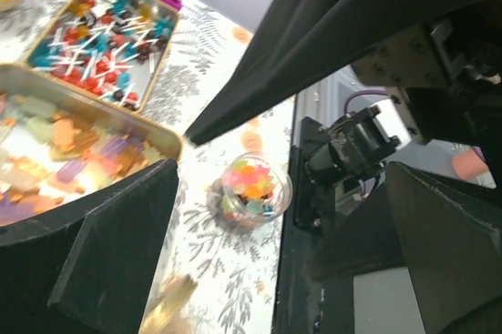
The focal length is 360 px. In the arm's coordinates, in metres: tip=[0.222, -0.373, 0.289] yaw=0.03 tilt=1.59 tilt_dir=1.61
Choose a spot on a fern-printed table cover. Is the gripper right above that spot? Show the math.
Fern-printed table cover: at (233, 268)
Spot straight below the gripper: (116, 305)
Offset right in the image ≈ 0.112 m
Offset up in the image ≈ 0.057 m
Image right, in the arm's axes = (cos(yaw), sin(yaw)) = (cos(0.03), sin(0.03)) = (1.000, 0.030)
Image up, in the arm's axes = (-sin(yaw), cos(yaw)) = (-0.030, 1.000)
Move = offset right × image right + offset up × image up = 0.112 × (1.000, 0.030) + 0.057 × (-0.030, 1.000) = (0.110, 0.060) m
New position = tip + move = (0.222, -0.373) + (0.110, 0.060) = (0.332, -0.313) m
Distance to move = √(0.110² + 0.060²) = 0.125 m
Lined up (within 0.02 m)? 0.125 ≥ 0.02, so no
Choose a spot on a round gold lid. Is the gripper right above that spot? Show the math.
Round gold lid: at (177, 294)
Spot straight below the gripper: (116, 305)
Offset right in the image ≈ 0.054 m
Offset up in the image ≈ 0.018 m
Image right, in the arm's axes = (cos(yaw), sin(yaw)) = (cos(0.03), sin(0.03)) = (1.000, 0.030)
Image up, in the arm's axes = (-sin(yaw), cos(yaw)) = (-0.030, 1.000)
Move = offset right × image right + offset up × image up = 0.054 × (1.000, 0.030) + 0.018 × (-0.030, 1.000) = (0.053, 0.020) m
New position = tip + move = (0.222, -0.373) + (0.053, 0.020) = (0.275, -0.353) m
Distance to move = √(0.053² + 0.020²) = 0.057 m
Lined up (within 0.02 m)? 0.057 ≥ 0.02, so no
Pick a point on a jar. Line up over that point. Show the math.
Jar: at (250, 197)
Spot straight below the gripper: (116, 305)
Offset right in the image ≈ 0.101 m
Offset up in the image ≈ 0.121 m
Image right, in the arm's axes = (cos(yaw), sin(yaw)) = (cos(0.03), sin(0.03)) = (1.000, 0.030)
Image up, in the arm's axes = (-sin(yaw), cos(yaw)) = (-0.030, 1.000)
Move = offset right × image right + offset up × image up = 0.101 × (1.000, 0.030) + 0.121 × (-0.030, 1.000) = (0.097, 0.124) m
New position = tip + move = (0.222, -0.373) + (0.097, 0.124) = (0.319, -0.249) m
Distance to move = √(0.097² + 0.124²) = 0.157 m
Lined up already (within 0.02 m)? 0.157 ≥ 0.02, so no
